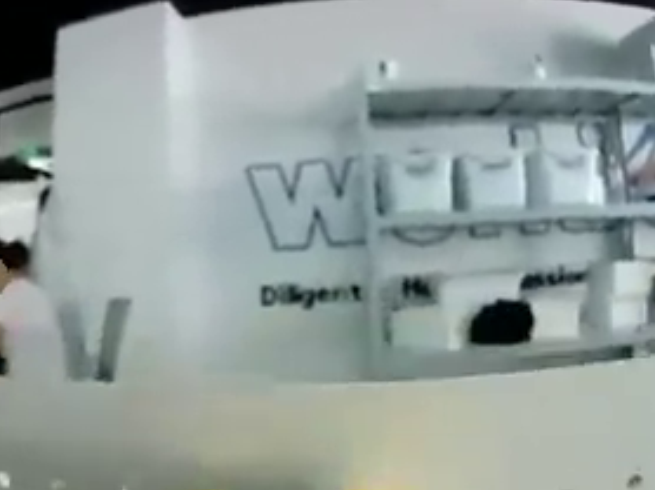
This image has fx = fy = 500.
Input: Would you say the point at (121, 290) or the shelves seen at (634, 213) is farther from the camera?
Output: The point at (121, 290)
